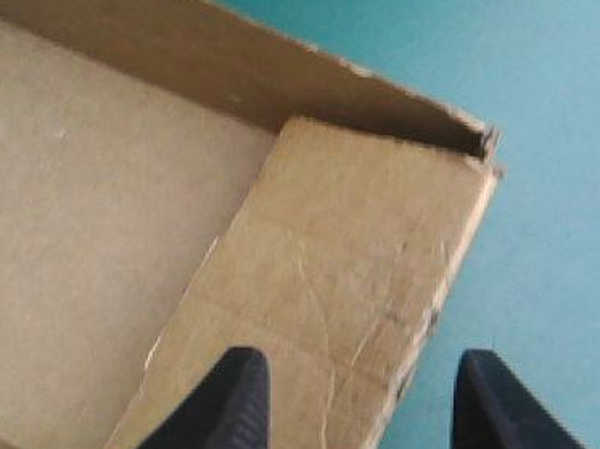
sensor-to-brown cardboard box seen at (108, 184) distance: 0.358 m
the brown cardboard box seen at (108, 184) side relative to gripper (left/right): left
